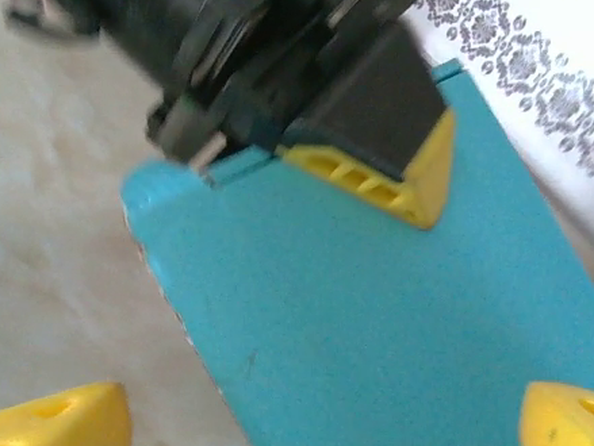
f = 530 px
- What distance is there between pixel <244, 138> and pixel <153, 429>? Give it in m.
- approx. 0.181 m
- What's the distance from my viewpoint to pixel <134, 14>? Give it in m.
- approx. 0.160 m
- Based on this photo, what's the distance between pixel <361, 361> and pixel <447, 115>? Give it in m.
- approx. 0.083 m
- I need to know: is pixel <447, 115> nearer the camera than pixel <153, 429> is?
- yes
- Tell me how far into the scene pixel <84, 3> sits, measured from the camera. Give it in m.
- approx. 0.164 m
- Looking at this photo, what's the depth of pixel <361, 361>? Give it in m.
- approx. 0.163 m
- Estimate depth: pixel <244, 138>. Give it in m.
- approx. 0.159 m
